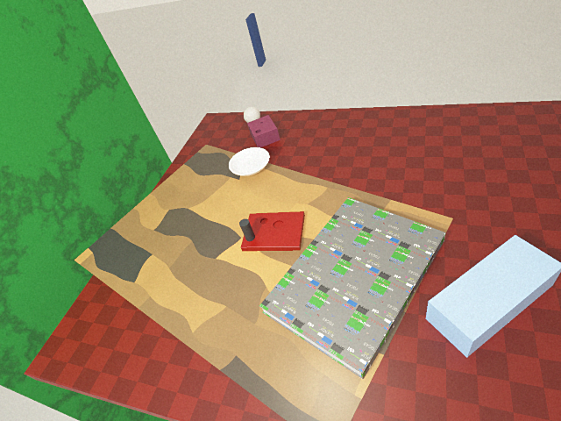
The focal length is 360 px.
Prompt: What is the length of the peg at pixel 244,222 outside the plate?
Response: 3.8 centimeters

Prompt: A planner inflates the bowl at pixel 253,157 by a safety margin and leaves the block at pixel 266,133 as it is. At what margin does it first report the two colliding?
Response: 2.1 centimeters

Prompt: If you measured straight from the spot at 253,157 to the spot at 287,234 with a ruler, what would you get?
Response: 24.0 centimeters

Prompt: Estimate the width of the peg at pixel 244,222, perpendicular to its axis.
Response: 1.6 centimeters

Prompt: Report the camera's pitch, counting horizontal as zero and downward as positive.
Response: 45 degrees

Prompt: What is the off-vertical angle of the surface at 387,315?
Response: 90 degrees

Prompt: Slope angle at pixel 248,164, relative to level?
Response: 1 degree

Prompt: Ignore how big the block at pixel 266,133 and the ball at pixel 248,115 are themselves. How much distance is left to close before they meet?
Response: 2.2 centimeters

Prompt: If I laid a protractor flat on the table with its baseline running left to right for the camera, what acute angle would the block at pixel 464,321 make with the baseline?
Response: 32 degrees

